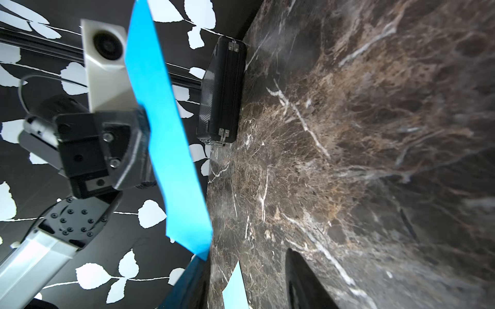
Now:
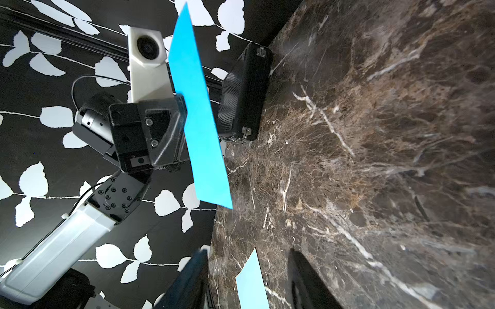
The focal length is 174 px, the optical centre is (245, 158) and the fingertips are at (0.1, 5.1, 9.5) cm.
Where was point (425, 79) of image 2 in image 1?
[404, 57]
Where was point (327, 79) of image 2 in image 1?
[298, 69]
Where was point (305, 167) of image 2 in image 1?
[280, 171]
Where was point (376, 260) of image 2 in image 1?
[359, 288]
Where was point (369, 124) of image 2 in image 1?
[343, 118]
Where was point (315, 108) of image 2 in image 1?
[287, 103]
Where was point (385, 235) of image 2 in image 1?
[368, 258]
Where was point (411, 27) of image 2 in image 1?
out of view
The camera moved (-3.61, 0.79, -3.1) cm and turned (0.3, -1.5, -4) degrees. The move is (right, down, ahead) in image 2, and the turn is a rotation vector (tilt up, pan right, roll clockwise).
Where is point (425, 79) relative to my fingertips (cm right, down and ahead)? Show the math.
Same point in image 1: (404, 57)
Lens distortion: small, but non-square pixels can throw off triangulation
Depth ≈ 13.4 cm
Right of the camera ≈ 14.0 cm
Down from the camera ≈ -5.8 cm
From the fingertips = (right, down, depth) − fingertips = (14.0, -5.8, 13.4) − (0.1, 5.1, 9.5) = (13.9, -10.9, 3.9) cm
Between the fingers? no
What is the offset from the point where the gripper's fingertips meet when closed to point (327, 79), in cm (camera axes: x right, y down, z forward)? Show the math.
Same point in image 1: (298, 69)
Lens distortion: small
Without the rotation = (298, 69) rotated by (-0.3, 1.5, 4) degrees = (309, 73)
Shift in x = 309 − 327 = -18 px
Pixels from centre = 309 − 245 = 64 px
Depth = (focal length × move right − pixels from centre × move ahead) / shift = (174 × (-3.61) − 64 × (-3.1)) / (-18) = (-628.14 − (-198.4)) / (-18) = -429.74 / (-18) = 23.9 cm
Right of the camera ≈ 11.3 cm
Down from the camera ≈ -10.3 cm
From the fingertips = (right, down, depth) − fingertips = (11.3, -10.3, 23.9) − (0.1, 5.1, 9.5) = (11.2, -15.4, 14.4) cm
Between the fingers? no
